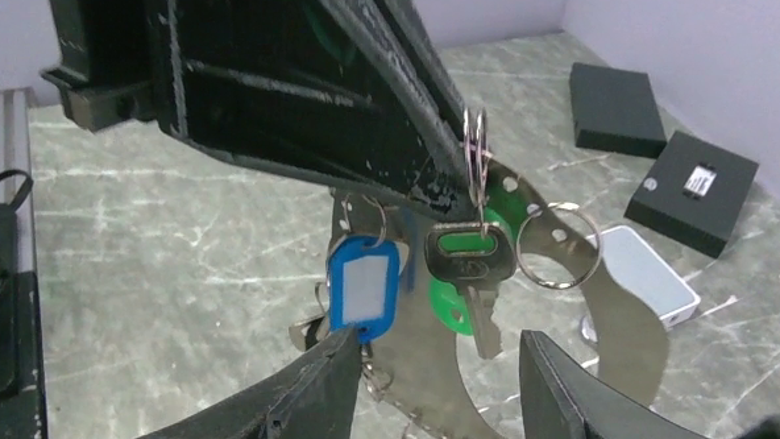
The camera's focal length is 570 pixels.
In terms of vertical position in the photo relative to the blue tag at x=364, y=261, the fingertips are further down.
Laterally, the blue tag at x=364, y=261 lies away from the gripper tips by 24 millimeters to the left.
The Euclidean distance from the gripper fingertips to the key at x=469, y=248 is 28 millimeters.
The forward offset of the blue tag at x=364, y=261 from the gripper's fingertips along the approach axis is 32 millimeters.
